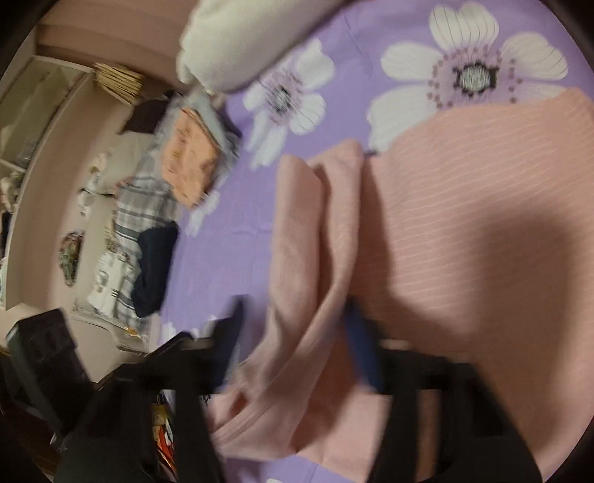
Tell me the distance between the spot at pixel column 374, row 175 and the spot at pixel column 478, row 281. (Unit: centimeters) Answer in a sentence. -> Between the spot at pixel column 374, row 175 and the spot at pixel column 478, row 281, the distance is 10.8 centimeters.
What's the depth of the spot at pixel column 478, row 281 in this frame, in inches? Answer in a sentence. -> From the lens, the spot at pixel column 478, row 281 is about 3.5 inches away.
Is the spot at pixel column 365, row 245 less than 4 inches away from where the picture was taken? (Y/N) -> N.
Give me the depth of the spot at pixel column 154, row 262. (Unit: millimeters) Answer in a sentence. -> The distance from the camera to the spot at pixel column 154, row 262 is 627 millimeters.
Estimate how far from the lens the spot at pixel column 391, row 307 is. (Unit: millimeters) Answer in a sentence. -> The spot at pixel column 391, row 307 appears at a camera distance of 124 millimeters.
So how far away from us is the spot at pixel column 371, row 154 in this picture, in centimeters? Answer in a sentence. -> The distance from the camera to the spot at pixel column 371, row 154 is 18.6 centimeters.
